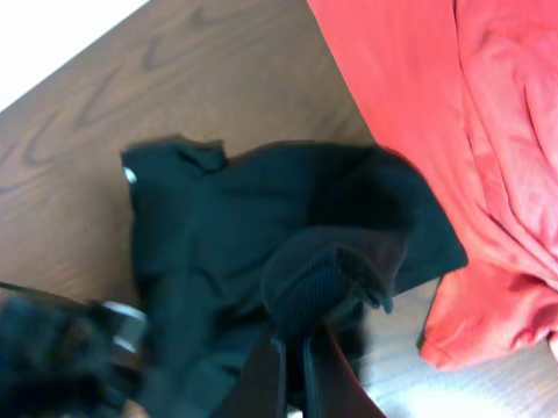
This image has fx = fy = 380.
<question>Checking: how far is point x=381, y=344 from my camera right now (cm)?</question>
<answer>42.3 centimetres.</answer>
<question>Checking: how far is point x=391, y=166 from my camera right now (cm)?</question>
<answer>42.0 centimetres.</answer>
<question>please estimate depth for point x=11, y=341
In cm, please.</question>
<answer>31.0 centimetres.</answer>
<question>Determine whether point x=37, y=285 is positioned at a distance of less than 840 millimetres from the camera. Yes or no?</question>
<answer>Yes.</answer>
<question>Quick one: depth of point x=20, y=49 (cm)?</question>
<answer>52.5 centimetres.</answer>
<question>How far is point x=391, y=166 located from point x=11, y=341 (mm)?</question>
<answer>392 millimetres.</answer>
